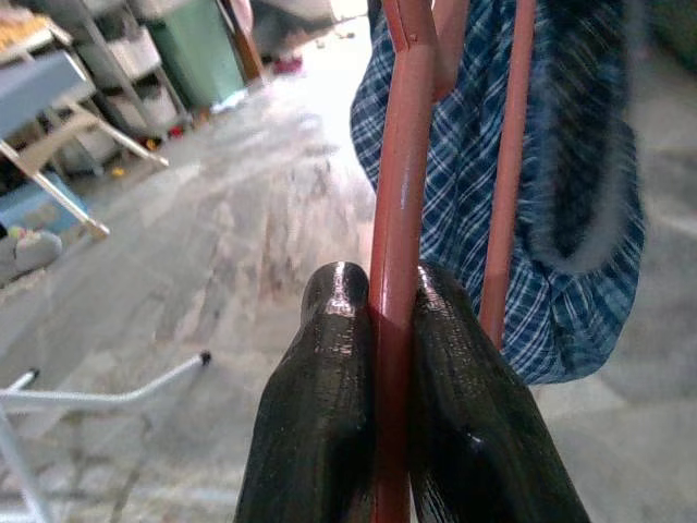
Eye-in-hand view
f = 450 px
So how far away from us is the red bar at (399, 218) in this picture? I need it in centimetres. Return JSON. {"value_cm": 7.8}
I want to know how far point (328, 243) is from the camera. I need it in centimetres. Return JSON. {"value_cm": 133.4}
Out of point (99, 445) and point (432, 279), which is closer in? Return JSON. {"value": "point (432, 279)"}
Depth to point (679, 457), please. I need it in centimetres. Return JSON. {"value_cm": 73.3}
Find the distance between point (259, 329) and the camera. I need it in centimetres. Return JSON. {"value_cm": 115.2}
Could you estimate how far point (173, 344) is from the camera? I need it in centimetres. Return JSON. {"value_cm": 119.3}
What depth does the camera see point (144, 418) at? I need it in centimetres. Return JSON. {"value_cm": 104.3}
